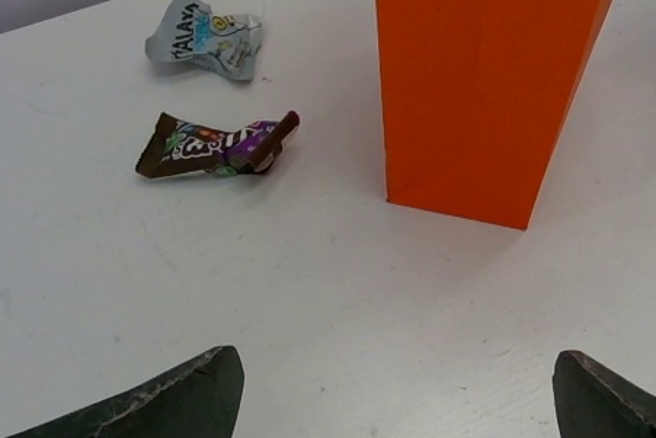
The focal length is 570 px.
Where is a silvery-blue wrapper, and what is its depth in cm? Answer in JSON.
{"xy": [220, 44], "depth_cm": 50.1}
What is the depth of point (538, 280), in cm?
42.2
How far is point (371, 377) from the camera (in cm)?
38.8
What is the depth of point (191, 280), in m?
0.419
